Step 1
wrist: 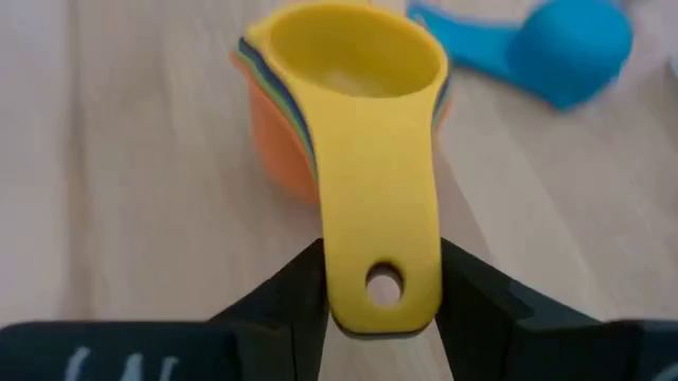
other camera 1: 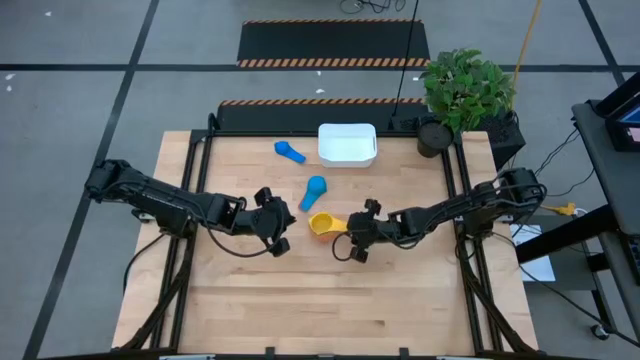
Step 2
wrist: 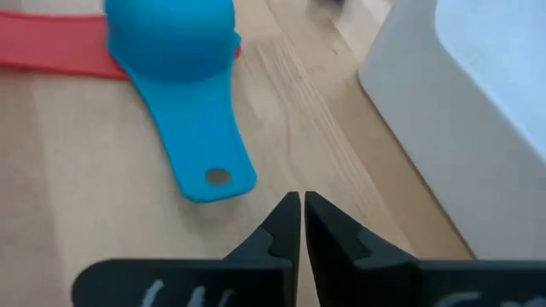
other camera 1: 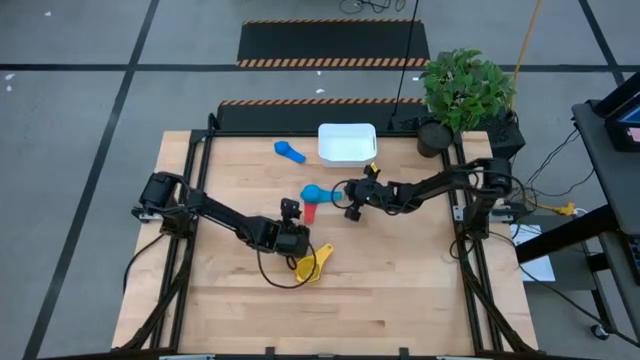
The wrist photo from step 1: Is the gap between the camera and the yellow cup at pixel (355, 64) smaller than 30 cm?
yes
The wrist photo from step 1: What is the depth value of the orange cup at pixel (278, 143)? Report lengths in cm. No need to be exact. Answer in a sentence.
The orange cup at pixel (278, 143) appears at a camera distance of 15 cm.
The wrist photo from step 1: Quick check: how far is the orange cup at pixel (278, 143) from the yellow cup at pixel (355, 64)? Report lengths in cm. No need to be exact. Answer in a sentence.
The actual distance between the orange cup at pixel (278, 143) and the yellow cup at pixel (355, 64) is close to 5 cm.
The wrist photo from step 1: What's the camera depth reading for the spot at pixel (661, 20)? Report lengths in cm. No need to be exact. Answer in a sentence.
The image puts the spot at pixel (661, 20) at a depth of 25 cm.
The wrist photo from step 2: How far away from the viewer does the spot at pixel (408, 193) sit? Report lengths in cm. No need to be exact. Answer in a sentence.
The spot at pixel (408, 193) is at a depth of 15 cm.
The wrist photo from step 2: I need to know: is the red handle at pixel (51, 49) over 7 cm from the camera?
yes
